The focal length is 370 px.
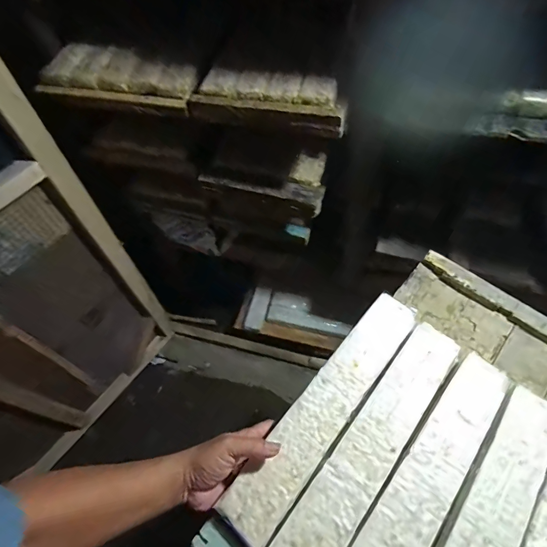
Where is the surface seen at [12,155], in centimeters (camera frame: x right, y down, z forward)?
(-53.8, -24.3, 75.9)

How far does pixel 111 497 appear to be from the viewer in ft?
1.246

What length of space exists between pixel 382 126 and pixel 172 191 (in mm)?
623

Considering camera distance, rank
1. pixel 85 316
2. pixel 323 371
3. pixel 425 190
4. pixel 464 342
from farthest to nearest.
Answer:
pixel 85 316 > pixel 425 190 > pixel 464 342 > pixel 323 371

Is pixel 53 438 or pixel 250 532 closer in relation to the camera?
pixel 250 532

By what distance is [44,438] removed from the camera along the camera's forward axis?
4.098 ft

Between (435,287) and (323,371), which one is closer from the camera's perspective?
(323,371)

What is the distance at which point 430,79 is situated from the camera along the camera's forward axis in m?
0.640

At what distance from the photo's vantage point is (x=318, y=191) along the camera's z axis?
2.783ft

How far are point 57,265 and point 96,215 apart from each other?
0.668 feet

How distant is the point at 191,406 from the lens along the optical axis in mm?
1543

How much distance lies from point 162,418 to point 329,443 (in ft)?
4.000

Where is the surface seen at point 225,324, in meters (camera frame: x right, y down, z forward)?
(-0.226, 0.241, 1.739)

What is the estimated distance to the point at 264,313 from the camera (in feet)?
4.860

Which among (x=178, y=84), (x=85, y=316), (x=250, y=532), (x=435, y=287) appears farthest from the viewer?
(x=85, y=316)

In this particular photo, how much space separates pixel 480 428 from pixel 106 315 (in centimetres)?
121.7

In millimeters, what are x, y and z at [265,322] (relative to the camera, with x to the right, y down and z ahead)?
(-33, 197, 1471)

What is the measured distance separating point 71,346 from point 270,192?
91.2cm

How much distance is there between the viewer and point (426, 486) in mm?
424

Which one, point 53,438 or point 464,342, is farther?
point 53,438

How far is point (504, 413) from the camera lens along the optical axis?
1.566 feet

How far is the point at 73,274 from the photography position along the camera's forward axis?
109.2 centimetres

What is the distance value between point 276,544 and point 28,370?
0.966 m
